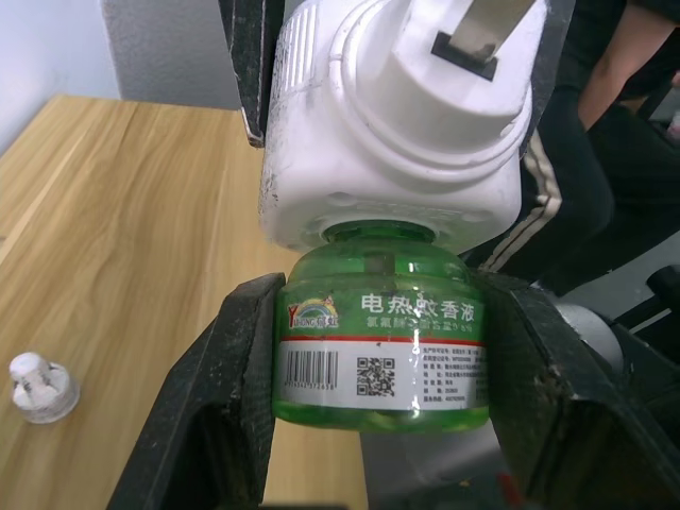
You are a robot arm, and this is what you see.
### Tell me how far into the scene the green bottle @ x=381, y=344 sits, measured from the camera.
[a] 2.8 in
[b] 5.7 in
[a]

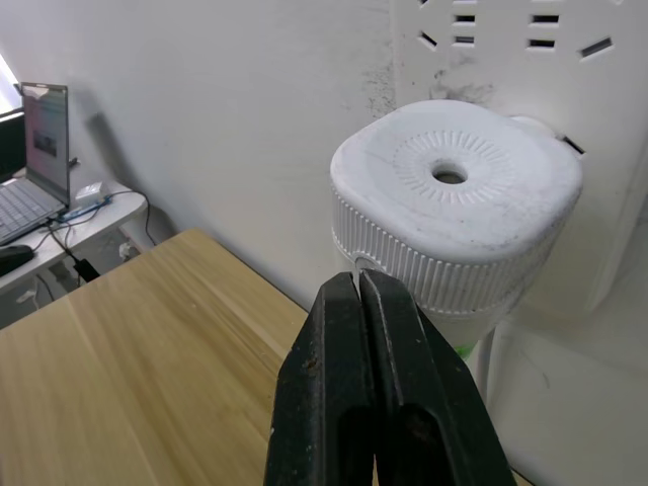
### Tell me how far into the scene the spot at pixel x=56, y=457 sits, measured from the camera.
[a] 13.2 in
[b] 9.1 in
[a]

